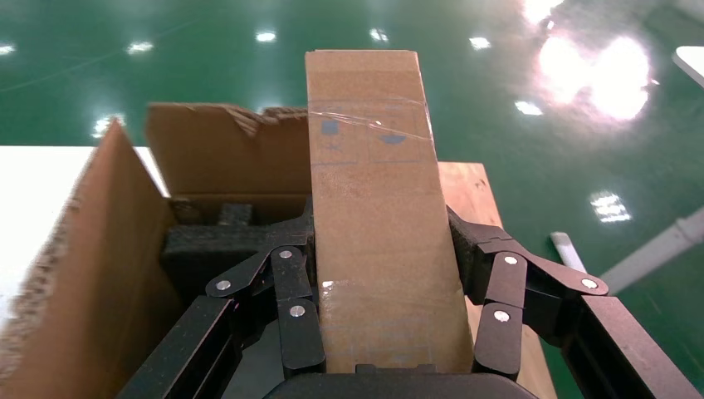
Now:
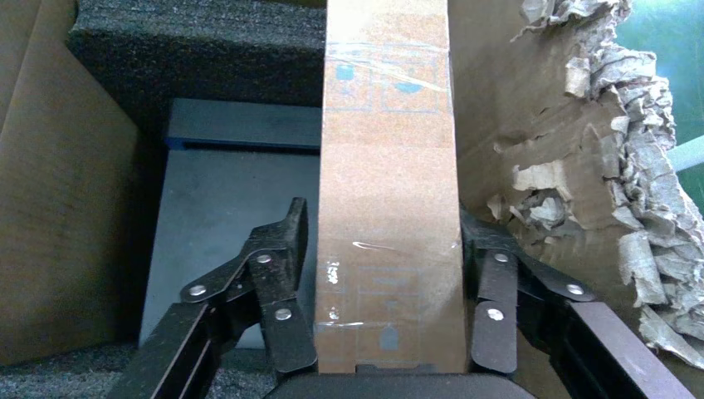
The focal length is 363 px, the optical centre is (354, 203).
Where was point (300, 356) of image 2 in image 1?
on the gripper
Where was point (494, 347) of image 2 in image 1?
on the gripper
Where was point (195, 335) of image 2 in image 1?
on the gripper
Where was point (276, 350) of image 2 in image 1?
on the gripper
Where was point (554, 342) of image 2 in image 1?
on the gripper
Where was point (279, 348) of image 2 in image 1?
on the gripper
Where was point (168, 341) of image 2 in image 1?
on the gripper
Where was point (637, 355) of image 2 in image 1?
on the gripper
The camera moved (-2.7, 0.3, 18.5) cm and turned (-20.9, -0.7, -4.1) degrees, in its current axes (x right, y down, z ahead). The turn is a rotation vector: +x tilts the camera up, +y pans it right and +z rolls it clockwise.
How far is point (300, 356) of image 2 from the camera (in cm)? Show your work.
In image 1: it moves with the camera, so can't triangulate
Estimated depth: about 7.6 cm
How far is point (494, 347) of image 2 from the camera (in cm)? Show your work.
In image 1: it moves with the camera, so can't triangulate
Estimated depth: about 7.8 cm
